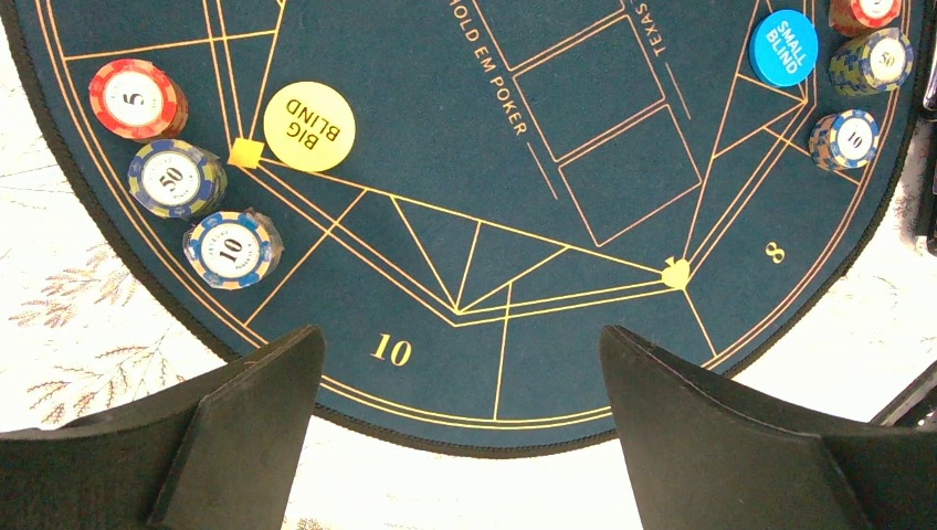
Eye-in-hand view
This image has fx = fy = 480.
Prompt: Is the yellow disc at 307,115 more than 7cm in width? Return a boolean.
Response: False

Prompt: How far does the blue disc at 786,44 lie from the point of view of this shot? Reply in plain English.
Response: Approximately 32.1cm.

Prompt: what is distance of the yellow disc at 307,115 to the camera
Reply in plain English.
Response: Somewhere near 27.0cm.

